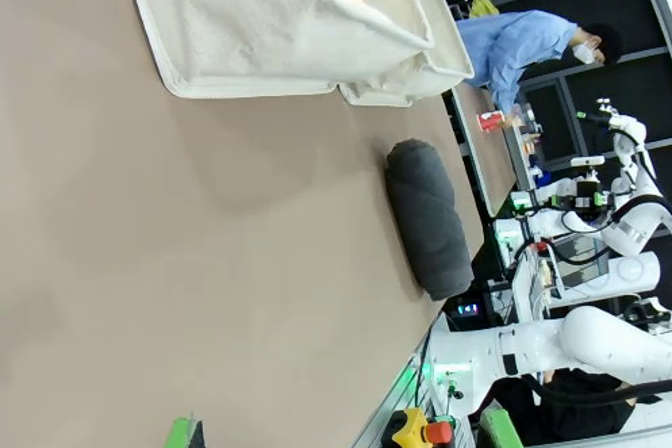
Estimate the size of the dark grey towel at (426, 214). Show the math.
True size: about 21.0 cm
Edges: (405, 141), (451, 295)
Size in the image = sqrt((451 - 405)^2 + (295 - 141)^2) = 161 px
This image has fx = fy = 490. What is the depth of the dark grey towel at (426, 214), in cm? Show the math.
Distance from the camera = focal length * true size / size in the image = 490 * 21.0 / 161 = 63.9 cm
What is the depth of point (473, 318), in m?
2.730
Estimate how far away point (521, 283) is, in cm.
223.1
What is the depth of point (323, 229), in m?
0.467
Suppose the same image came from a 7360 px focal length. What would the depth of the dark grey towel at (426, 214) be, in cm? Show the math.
Distance from the camera = focal length * true size / size in the image = 7360 * 21.0 / 161 = 960.0 cm
